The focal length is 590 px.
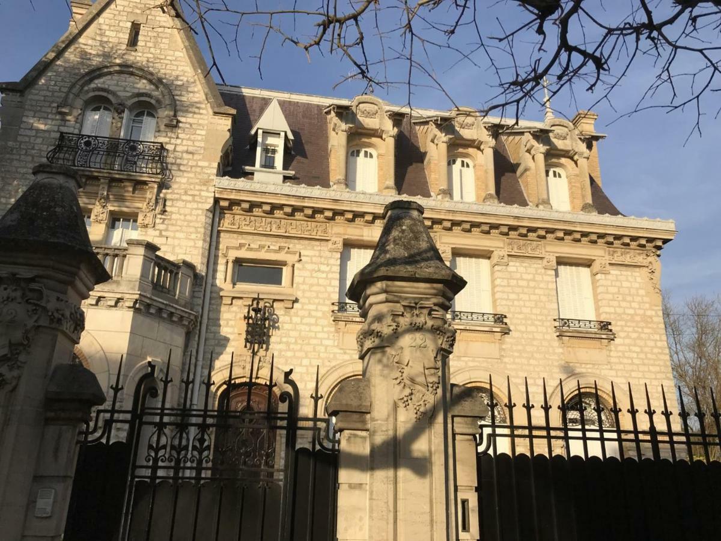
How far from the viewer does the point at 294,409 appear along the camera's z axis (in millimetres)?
4758

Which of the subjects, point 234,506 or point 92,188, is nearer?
point 234,506

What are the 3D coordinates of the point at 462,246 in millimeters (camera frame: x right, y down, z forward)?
(2755, -642, 15984)

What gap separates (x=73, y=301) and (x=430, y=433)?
3.03 metres

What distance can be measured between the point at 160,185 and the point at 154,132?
1.71 metres

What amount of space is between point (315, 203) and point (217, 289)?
332 centimetres

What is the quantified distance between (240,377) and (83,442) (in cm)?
913

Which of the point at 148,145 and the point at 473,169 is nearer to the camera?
the point at 148,145

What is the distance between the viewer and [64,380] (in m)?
4.39

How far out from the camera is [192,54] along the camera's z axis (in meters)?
16.4

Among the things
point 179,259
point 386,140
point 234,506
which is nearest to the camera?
point 234,506

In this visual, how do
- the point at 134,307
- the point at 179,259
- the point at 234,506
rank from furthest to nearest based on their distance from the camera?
the point at 179,259
the point at 134,307
the point at 234,506

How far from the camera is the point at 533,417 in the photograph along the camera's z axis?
14594 millimetres

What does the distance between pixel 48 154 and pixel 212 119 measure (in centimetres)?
412

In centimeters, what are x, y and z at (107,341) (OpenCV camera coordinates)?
(-496, 139, 1161)

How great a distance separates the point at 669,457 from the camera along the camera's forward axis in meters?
13.6

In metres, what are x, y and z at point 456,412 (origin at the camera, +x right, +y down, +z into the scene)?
(0.75, 1.09, 4.57)

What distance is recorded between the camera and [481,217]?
16016 millimetres

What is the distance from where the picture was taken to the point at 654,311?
16344 millimetres

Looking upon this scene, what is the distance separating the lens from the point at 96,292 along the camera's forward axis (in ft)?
38.3

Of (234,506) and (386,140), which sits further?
(386,140)

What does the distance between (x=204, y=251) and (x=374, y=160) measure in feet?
19.2

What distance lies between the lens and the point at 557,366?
1530 centimetres
